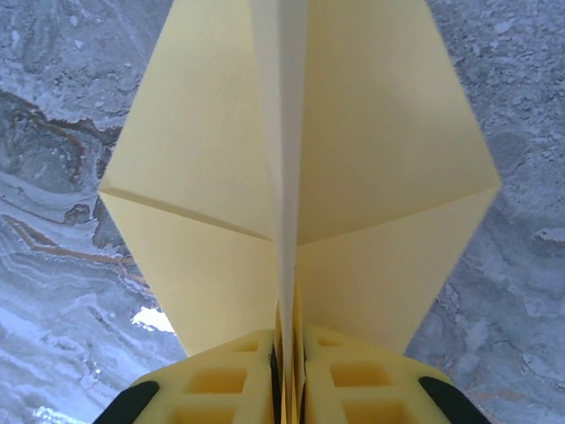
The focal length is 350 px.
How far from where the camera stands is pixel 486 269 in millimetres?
96

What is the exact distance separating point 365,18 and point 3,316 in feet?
0.51

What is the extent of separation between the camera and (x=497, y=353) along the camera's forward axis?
0.10 m

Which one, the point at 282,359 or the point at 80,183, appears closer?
the point at 282,359

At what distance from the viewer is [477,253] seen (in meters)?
0.10

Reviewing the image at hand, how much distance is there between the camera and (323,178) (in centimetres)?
9.5

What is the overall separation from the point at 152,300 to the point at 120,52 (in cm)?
7.8

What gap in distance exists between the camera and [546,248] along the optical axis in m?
0.09

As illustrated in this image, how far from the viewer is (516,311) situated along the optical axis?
0.10 m

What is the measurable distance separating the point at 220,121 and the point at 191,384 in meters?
0.07

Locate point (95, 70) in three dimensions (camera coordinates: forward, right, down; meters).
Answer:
(0.106, -0.058, -0.044)

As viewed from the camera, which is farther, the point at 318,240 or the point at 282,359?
the point at 318,240

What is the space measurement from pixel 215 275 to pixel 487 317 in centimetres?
7.9

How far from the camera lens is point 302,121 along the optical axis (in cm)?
9.4

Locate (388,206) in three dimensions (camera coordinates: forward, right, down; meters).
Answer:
(0.094, 0.029, -0.002)

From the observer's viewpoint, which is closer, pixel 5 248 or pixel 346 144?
pixel 346 144

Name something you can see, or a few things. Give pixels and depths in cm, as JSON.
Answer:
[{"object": "paper plane", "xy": [370, 177], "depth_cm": 9.4}]

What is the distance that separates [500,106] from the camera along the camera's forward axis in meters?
0.09
